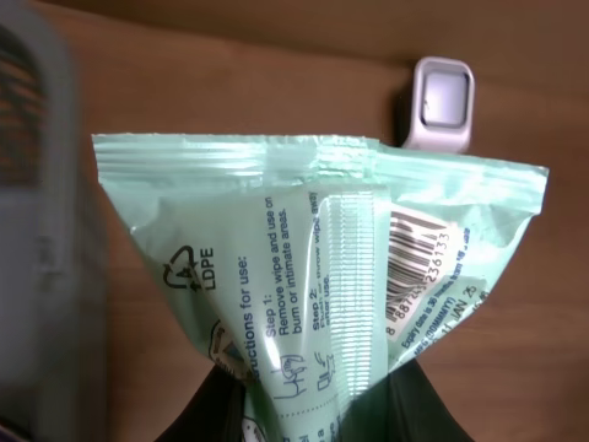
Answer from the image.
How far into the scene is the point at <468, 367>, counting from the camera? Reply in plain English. Relative to the camera, the point at <468, 367> sits at a depth of 53.5 centimeters.
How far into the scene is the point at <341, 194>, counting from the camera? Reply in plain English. Relative to the camera, the point at <341, 194> sits at a depth of 7.3 centimeters.
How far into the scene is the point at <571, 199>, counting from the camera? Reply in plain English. Relative to the camera, the point at <571, 199> sits at a depth of 64.7 centimeters.
